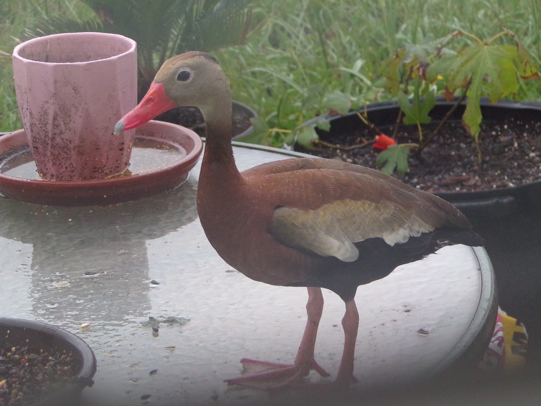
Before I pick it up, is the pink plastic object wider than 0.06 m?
yes
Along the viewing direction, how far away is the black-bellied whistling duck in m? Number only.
0.876
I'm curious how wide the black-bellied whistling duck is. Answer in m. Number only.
0.207
